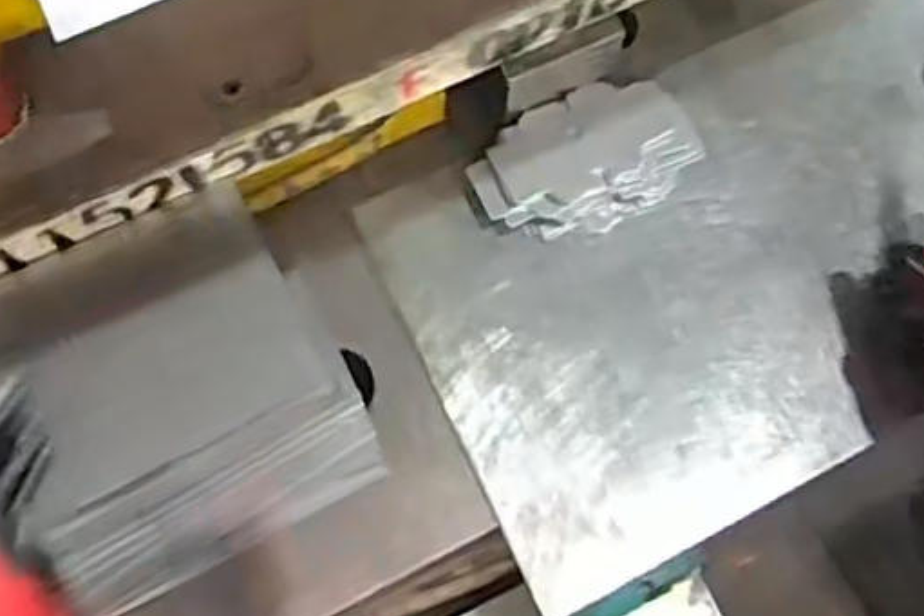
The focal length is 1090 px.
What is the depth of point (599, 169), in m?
0.64
